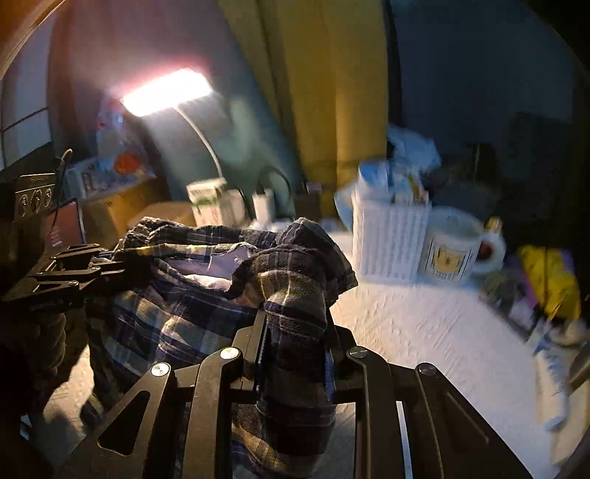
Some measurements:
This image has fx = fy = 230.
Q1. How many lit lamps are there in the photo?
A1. There is one lit lamp.

Q2. From the camera's point of view, which is nearer: point x=221, y=427 or point x=392, y=75?
A2. point x=221, y=427

Q3. 200 millimetres — is the bear mug at x=454, y=251 closer than that to the camera? Yes or no?
A3. No

Q4. The yellow curtain at x=332, y=92 is how far from the camera in millimetres? Leave out the unit.
A4. 253

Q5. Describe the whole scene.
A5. A dark gripper is holding up a piece of plaid cloth in front of a table with a white surface. A lit desk lamp, a basket and a mug with a picture on it stand towards the back, with assorted items cluttered on the right. Curtains hang behind the table, and the rest of the room is dim.

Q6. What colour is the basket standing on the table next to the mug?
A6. The basket is white.

